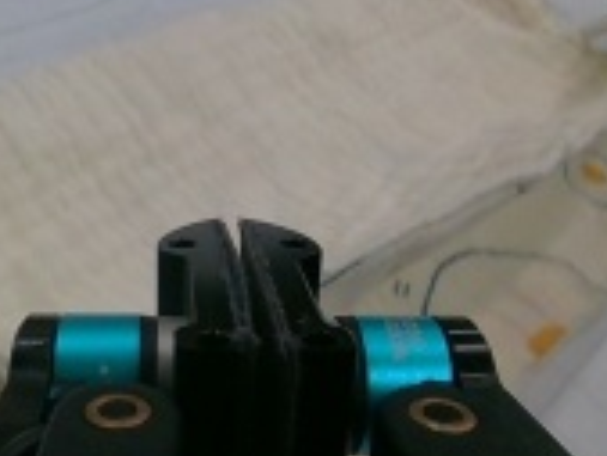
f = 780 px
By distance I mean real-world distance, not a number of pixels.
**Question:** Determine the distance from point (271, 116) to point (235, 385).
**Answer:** approximately 6.9 inches

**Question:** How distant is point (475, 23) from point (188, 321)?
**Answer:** approximately 11.4 inches

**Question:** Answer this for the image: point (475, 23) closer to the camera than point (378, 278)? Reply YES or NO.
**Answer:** NO

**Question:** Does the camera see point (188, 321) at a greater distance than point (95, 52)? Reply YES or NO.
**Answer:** NO

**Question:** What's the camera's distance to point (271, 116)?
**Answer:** approximately 9.6 inches

